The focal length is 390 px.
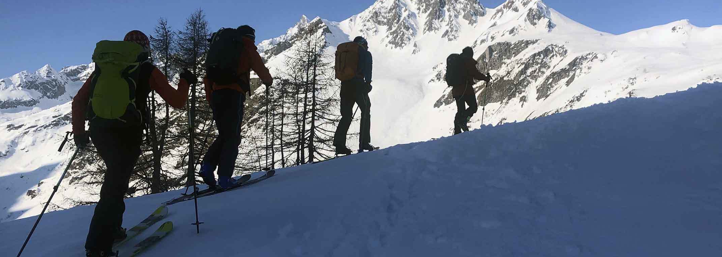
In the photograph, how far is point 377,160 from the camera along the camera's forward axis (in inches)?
244

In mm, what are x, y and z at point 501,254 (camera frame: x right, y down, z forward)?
(1044, 942, 2927)

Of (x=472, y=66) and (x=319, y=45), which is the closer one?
(x=472, y=66)

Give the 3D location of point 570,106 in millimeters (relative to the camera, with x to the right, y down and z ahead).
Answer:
(37727, -4068, 71468)

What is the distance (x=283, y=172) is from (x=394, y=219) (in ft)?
14.5

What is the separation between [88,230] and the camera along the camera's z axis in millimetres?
4667

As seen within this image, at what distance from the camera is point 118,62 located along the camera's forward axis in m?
3.33

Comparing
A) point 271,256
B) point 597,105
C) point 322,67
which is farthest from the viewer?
point 322,67

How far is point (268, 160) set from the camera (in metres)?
22.9

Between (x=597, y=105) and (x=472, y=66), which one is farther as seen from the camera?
(x=472, y=66)

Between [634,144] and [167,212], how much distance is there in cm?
594

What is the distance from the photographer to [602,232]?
10.3 feet

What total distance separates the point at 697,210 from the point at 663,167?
1042mm

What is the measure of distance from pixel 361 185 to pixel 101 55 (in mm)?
3042

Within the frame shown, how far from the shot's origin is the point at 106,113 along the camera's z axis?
3.31 meters

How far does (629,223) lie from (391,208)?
79.8 inches

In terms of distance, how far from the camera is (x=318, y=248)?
3.24 metres

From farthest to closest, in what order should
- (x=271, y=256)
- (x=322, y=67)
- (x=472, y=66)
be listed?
(x=322, y=67)
(x=472, y=66)
(x=271, y=256)

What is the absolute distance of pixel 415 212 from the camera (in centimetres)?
384

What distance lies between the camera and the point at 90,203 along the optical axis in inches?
499

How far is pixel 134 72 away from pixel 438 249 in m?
3.12

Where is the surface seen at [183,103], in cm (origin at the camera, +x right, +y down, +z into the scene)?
(-186, -26, 395)
